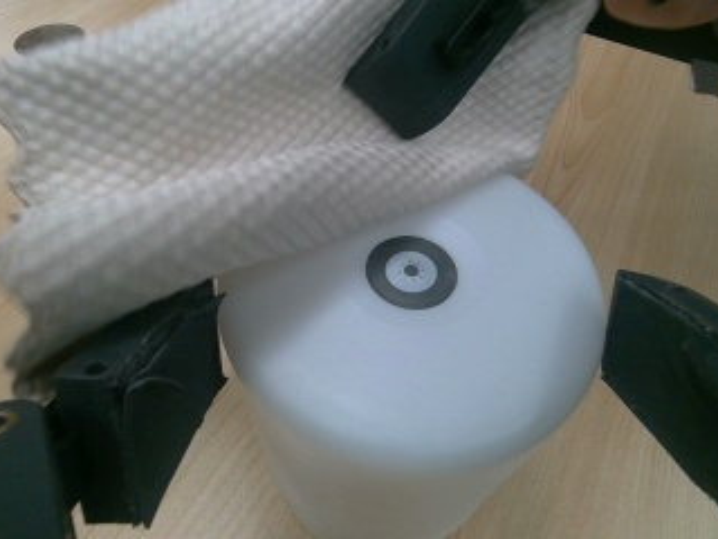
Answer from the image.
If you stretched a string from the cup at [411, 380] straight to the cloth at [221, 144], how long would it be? ~5.8 cm
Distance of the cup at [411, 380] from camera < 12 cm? Yes.
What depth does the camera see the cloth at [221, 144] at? Close to 9.6 cm.
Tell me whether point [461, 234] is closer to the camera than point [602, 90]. Yes.
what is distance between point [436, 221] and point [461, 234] Straight line: 0.7 cm.
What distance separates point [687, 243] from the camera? 27.5 cm from the camera.
